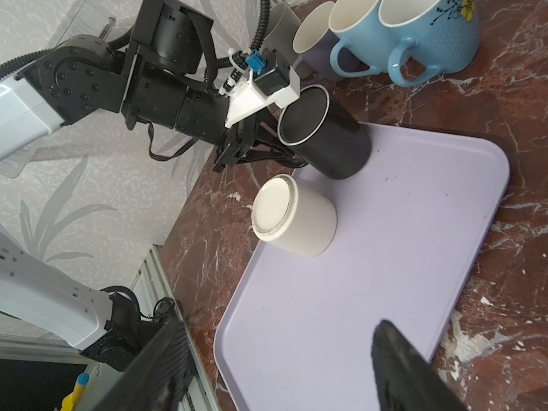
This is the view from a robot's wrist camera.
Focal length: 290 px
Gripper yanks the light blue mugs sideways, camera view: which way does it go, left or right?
Left

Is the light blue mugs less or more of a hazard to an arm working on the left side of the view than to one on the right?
Less

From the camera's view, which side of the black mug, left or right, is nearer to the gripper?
Left

